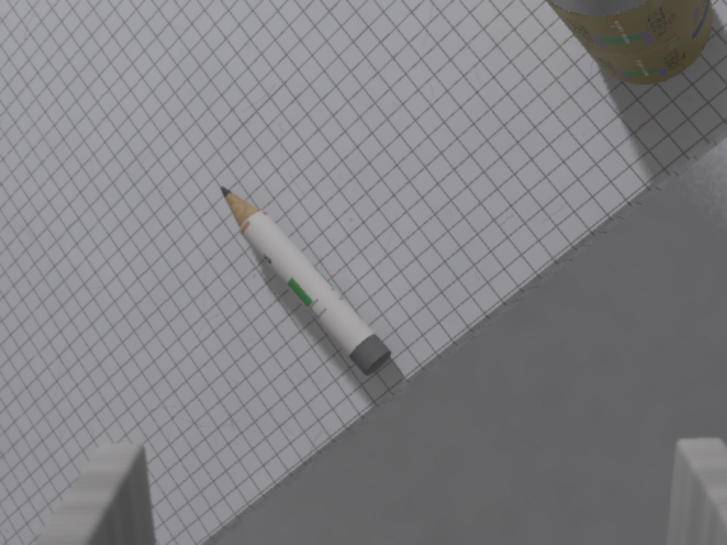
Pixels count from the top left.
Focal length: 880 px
Seen from the camera, which is farther off, the surface at column 127, row 140 or the surface at column 608, row 288?
Looks like the surface at column 608, row 288.
Seen from the camera, which is farther off, the surface at column 520, row 426 or the marker at column 309, row 285?
Looks like the surface at column 520, row 426.
Seen from the camera, which is farther off, the surface at column 188, row 283 or the surface at column 512, row 321?
Looks like the surface at column 512, row 321.
depth from camera for the surface at column 338, row 221
Report lengths in metres. Roughly is fine.
Roughly 0.44m.
Depth of the surface at column 232, row 494 from the viewer, in metres? Roughly is fine.
0.47m from the camera.
